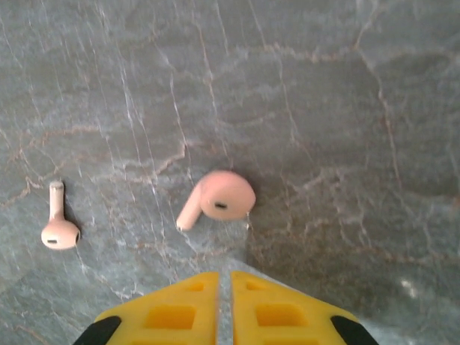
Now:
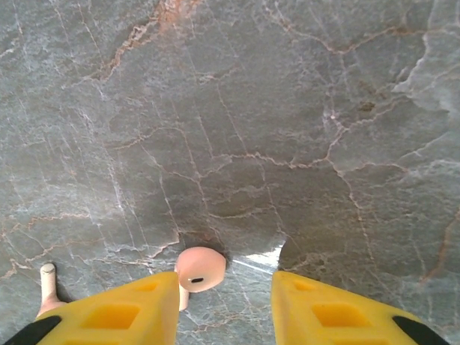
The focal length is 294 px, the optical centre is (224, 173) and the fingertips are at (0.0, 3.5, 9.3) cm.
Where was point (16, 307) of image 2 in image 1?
[28, 229]
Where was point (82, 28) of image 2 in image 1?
out of view
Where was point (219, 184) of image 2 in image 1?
[231, 84]
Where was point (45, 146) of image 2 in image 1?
[62, 51]
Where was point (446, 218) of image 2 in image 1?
out of view
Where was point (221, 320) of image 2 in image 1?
[220, 248]
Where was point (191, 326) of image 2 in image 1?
[189, 253]
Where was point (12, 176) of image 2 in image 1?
[30, 87]
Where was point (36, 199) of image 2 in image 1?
[51, 111]
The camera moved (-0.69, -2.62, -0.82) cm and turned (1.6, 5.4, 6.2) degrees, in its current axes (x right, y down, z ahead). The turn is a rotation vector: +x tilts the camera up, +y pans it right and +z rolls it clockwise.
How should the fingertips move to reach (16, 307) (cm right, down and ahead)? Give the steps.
Same point in image 1: (28, 229)
Lens distortion: small
Corrected for the turn = (28, 229) rotated by (-1.6, -5.4, -6.2) degrees = (-8, 266)
Shift in y = 266 - 307 = -41 px
Pixels from centre = 266 - 173 = 93 px
Depth = (focal length * move down - pixels from centre * move ahead) / shift = (294 * (-2.62) - 93 * (-0.82)) / (-41) = (-770.28 - (-76.26)) / (-41) = -694.02 / (-41) = 16.9 cm
Right of the camera ≈ -12.1 cm
Down from the camera ≈ 7.8 cm
Offset = (right, down, depth) - fingertips = (-12.1, 7.8, 16.9) - (0.0, 3.5, 9.3) = (-12.1, 4.3, 7.6) cm
Between the fingers? no
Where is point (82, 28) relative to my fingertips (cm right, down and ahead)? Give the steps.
Same point in image 1: out of view, so can't triangulate
Estimated depth ≈ 9.4 cm
Right of the camera = (x - centre x) * depth / focal length = (82 - 224) * 9.4 / 294 = -4.5 cm
Down from the camera = (y - centre y) * depth / focal length = (28 - 173) * 9.4 / 294 = -4.6 cm
Offset = (right, down, depth) - fingertips = (-4.5, -4.6, 9.4) - (0.0, 3.5, 9.3) = (-4.5, -8.1, 0.1) cm
Between the fingers? no
